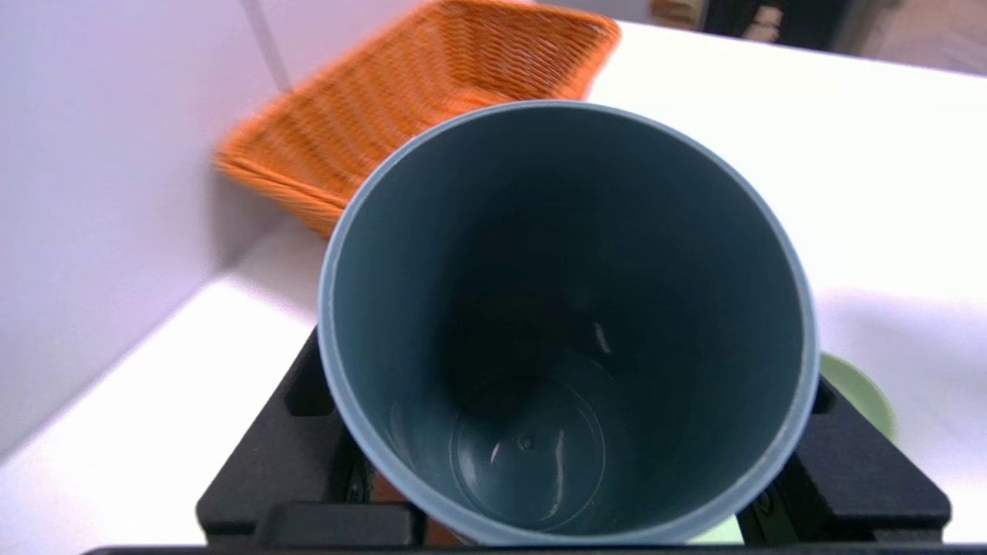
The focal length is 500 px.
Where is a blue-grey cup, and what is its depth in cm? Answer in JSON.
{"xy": [567, 328], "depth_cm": 15.4}
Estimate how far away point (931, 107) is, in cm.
44.6
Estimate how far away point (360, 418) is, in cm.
6.6
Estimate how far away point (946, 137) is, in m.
0.42
